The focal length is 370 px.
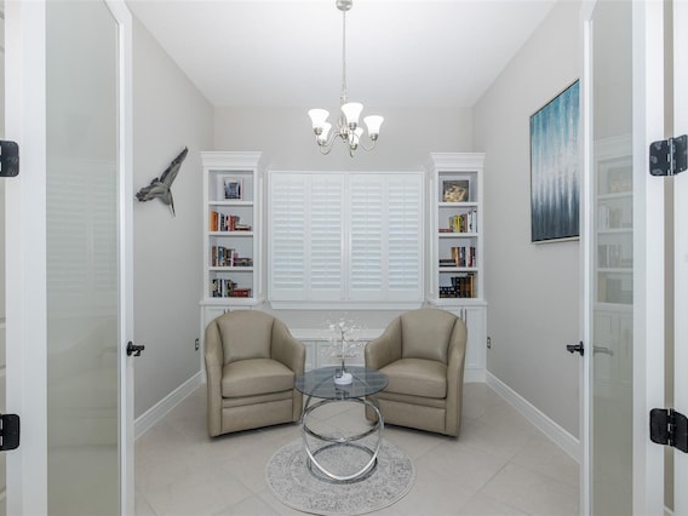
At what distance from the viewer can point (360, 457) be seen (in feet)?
8.12

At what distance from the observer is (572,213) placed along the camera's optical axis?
2.55 metres

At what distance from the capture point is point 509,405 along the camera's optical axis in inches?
134

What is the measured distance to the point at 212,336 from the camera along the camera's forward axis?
289 cm

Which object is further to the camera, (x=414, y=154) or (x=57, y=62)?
(x=414, y=154)

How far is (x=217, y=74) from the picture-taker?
368 cm

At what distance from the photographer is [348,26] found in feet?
9.39

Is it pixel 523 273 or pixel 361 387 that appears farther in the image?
pixel 523 273

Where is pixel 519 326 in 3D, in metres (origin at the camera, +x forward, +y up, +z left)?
(3.36, -0.62, -1.58)

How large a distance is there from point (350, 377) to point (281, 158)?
2841 mm

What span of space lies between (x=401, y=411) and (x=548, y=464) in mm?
1000

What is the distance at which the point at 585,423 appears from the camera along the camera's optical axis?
1.51 metres

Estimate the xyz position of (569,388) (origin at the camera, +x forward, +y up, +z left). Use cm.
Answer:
(260, -91, -158)

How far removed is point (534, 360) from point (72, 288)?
319 centimetres

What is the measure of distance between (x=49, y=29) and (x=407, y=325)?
118 inches

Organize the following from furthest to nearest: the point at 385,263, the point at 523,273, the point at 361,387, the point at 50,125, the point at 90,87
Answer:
1. the point at 385,263
2. the point at 523,273
3. the point at 361,387
4. the point at 90,87
5. the point at 50,125

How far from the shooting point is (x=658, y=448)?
1082 millimetres

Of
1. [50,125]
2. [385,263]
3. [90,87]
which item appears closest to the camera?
[50,125]

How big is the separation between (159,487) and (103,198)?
1.76m

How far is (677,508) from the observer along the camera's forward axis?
105 centimetres

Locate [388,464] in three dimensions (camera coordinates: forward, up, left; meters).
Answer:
(2.40, -1.34, -0.29)

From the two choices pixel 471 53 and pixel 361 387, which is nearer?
pixel 361 387

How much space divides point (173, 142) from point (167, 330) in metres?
1.74
